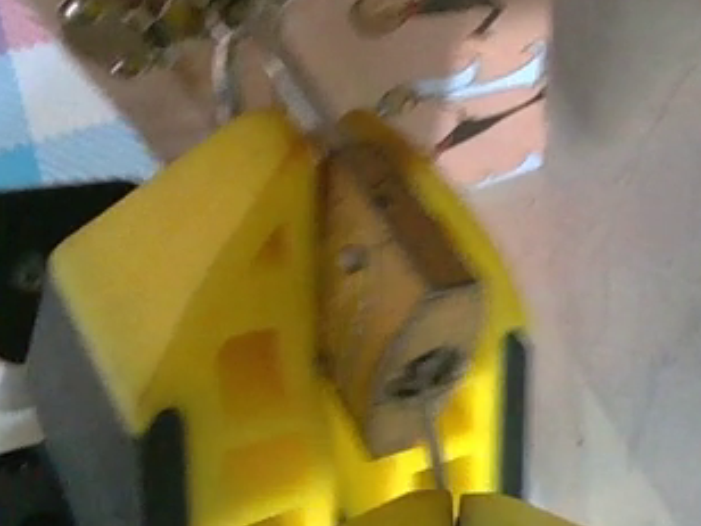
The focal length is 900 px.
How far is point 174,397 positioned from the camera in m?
0.10

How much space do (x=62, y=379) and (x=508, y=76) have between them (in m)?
0.11

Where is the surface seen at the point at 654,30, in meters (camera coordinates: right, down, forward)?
(0.064, -0.049, 0.179)

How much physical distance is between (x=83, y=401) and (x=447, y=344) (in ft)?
0.16

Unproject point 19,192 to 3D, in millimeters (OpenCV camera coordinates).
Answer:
(-69, -15, 193)

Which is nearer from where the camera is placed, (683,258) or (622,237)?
(683,258)

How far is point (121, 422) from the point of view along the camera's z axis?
0.342ft

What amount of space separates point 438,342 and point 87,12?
3.07 inches

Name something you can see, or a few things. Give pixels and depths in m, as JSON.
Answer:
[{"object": "key", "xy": [435, 454], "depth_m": 0.118}, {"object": "padlock", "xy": [374, 269], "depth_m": 0.100}]

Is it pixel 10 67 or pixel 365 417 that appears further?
pixel 10 67

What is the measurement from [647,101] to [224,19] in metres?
0.10

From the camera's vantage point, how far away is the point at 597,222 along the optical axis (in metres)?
0.24

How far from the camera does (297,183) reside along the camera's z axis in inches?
4.20

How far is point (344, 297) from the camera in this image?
105 mm

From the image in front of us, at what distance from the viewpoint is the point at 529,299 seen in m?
0.34

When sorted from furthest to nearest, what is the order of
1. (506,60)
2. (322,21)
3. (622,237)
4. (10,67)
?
1. (10,67)
2. (622,237)
3. (506,60)
4. (322,21)

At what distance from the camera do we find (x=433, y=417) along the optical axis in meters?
0.11

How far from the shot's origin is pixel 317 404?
11.4 centimetres
